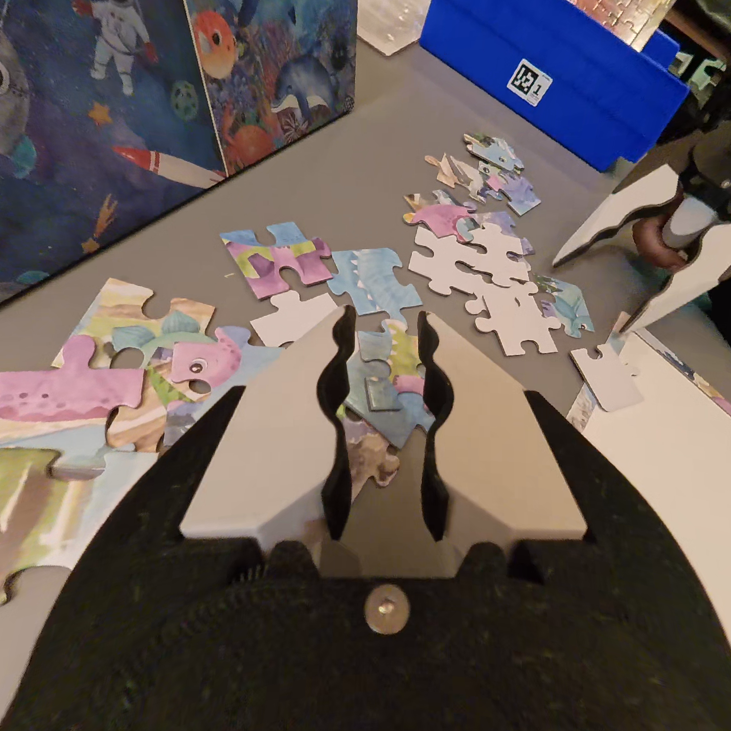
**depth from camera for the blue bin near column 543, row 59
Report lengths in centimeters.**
approx. 37.1 centimeters

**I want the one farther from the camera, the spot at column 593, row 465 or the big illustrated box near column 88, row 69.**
the big illustrated box near column 88, row 69

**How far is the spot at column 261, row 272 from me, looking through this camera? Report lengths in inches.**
approx. 8.1 inches

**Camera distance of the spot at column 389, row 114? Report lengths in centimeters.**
approx. 32.6 centimeters

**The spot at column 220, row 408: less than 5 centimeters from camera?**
no

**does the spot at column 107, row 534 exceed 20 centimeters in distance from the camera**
no

